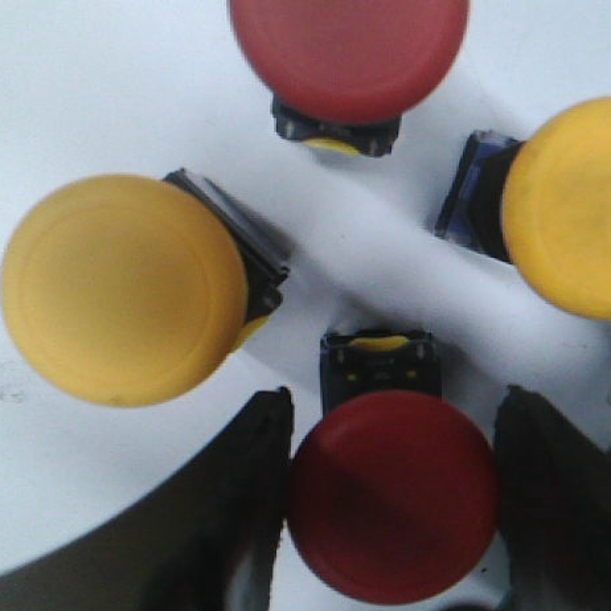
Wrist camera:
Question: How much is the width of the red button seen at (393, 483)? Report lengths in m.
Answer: 0.037 metres.

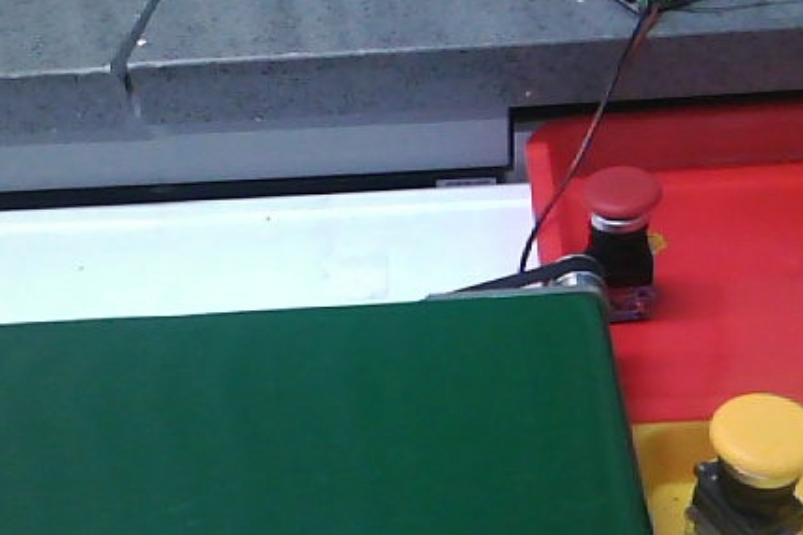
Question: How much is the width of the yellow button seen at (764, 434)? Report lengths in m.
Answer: 0.035 metres.

